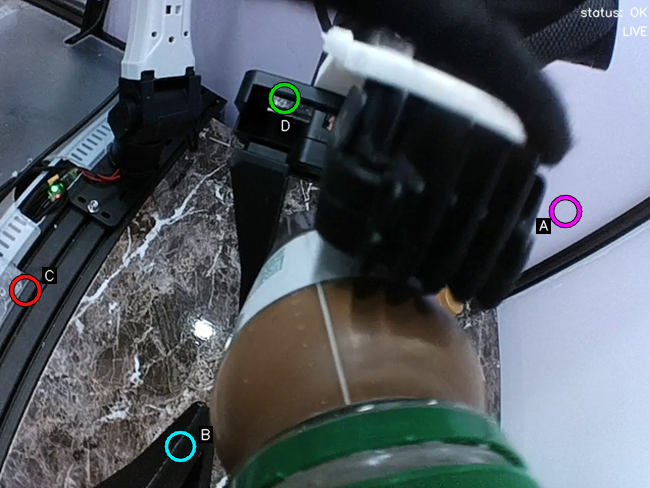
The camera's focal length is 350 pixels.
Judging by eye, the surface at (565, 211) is 57.0 cm from the camera.
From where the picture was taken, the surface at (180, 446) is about 6.8 cm away.
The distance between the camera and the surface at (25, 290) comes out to 25.4 cm.
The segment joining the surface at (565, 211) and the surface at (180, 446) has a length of 72.0 cm.
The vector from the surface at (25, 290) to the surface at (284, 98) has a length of 32.7 cm.
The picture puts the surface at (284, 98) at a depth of 11.3 cm.
